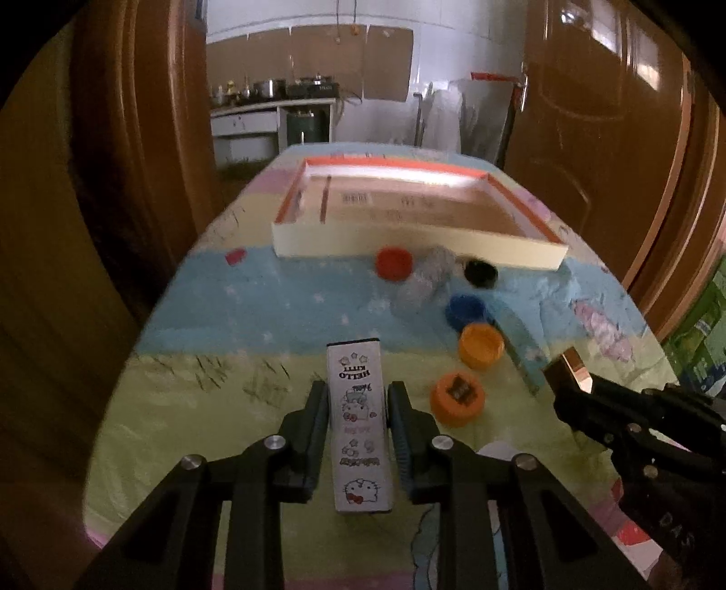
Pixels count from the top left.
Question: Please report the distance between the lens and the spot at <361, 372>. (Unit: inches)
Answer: 4.8 in

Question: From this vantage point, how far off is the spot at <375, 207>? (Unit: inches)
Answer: 12.2 in

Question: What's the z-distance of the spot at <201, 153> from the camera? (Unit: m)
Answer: 0.237 m

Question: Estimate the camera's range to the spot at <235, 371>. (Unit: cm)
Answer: 15.5 cm

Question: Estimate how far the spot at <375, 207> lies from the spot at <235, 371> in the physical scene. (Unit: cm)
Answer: 24.3 cm

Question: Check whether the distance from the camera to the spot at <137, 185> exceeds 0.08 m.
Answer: yes

